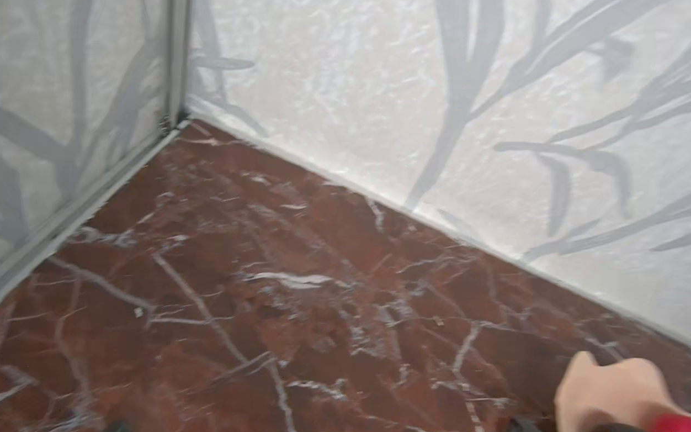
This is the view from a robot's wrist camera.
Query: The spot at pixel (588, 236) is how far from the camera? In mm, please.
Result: 576 millimeters
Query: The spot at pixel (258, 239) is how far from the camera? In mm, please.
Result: 424 millimeters
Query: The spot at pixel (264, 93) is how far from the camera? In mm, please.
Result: 536 millimeters
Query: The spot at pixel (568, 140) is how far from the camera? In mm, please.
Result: 503 millimeters
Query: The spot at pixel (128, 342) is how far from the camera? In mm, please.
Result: 297 millimeters
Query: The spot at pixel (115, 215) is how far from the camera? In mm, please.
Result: 372 millimeters
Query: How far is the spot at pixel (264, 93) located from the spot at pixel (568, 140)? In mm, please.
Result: 411 millimeters
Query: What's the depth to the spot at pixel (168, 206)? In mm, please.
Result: 407 millimeters
